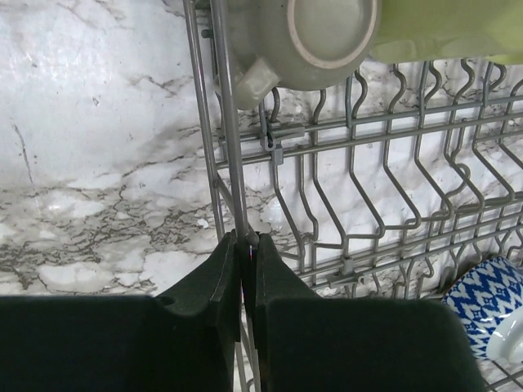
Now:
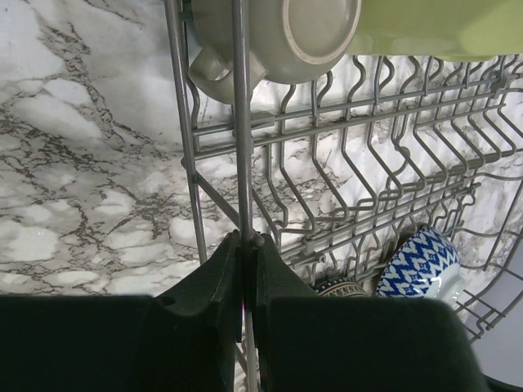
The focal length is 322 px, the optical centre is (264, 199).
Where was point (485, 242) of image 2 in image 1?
out of view
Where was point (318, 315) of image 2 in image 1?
on the gripper
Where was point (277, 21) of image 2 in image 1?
moved
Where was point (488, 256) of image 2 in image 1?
out of view
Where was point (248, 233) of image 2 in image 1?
moved
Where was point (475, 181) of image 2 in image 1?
out of view
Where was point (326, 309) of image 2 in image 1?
on the gripper
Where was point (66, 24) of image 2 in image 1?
out of view
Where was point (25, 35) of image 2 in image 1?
out of view
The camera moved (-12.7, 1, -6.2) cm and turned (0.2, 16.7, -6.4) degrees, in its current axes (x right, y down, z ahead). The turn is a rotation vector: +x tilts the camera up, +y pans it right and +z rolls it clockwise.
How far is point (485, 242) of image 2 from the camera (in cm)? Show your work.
Match in image 1: out of view, so can't triangulate
Depth by eye ≈ 54.3 cm
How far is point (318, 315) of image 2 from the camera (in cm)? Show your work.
Match in image 1: it moves with the camera, so can't triangulate
Depth by eye ≈ 3.3 cm
